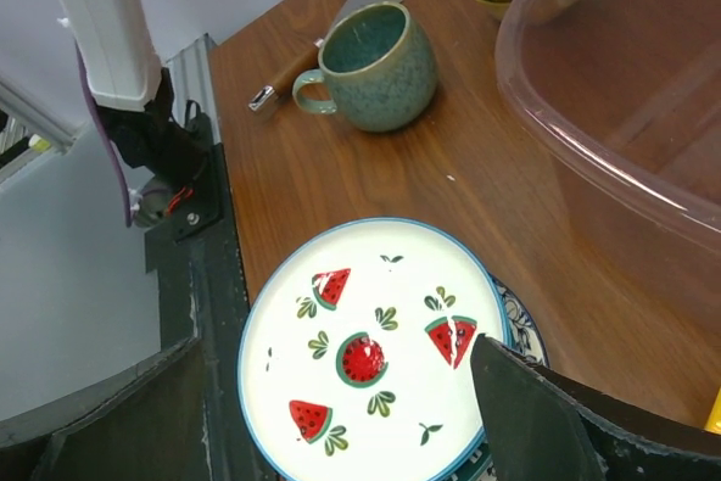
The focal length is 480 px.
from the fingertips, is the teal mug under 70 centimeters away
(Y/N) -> Y
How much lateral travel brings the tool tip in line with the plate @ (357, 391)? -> Looks like 1.3 centimeters right.
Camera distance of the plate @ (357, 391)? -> 34.2 centimeters or so.
